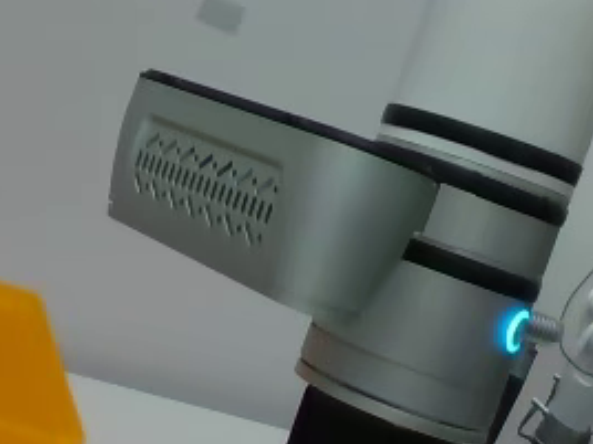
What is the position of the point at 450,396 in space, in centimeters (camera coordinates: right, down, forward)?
(4.8, 5.5, 44.0)

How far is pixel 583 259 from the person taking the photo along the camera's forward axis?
2.651m

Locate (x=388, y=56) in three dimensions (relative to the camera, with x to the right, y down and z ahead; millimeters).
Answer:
(61, -111, 903)

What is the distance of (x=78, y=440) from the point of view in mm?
606

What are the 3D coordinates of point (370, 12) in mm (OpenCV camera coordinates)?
(50, -140, 900)

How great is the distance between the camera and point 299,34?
908 mm

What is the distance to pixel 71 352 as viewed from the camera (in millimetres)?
957

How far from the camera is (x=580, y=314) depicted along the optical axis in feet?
7.179

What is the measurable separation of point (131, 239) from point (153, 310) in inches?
2.05

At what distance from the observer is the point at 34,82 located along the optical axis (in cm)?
93.3

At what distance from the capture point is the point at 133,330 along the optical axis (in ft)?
3.113

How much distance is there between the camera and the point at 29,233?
94.9 centimetres

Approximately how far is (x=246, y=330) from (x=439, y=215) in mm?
512

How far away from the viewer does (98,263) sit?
0.946 m

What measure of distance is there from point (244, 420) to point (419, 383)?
0.468m
